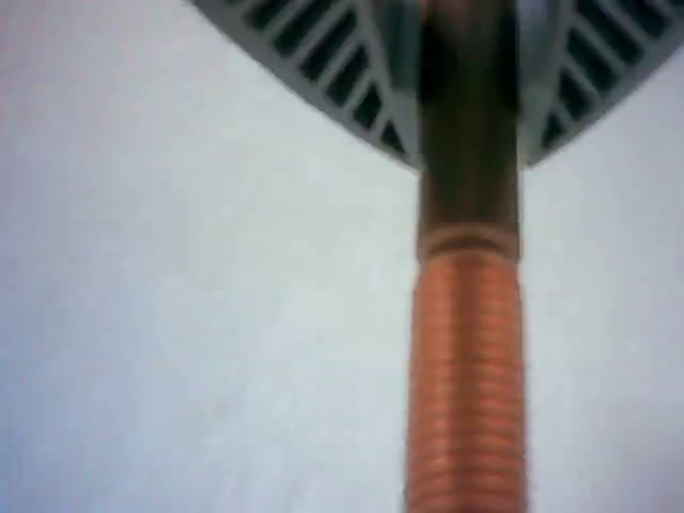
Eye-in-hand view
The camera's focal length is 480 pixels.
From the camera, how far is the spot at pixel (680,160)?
17.6 cm

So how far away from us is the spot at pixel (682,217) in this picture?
18.8 cm

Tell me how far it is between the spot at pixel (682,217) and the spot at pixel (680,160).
2.5 cm

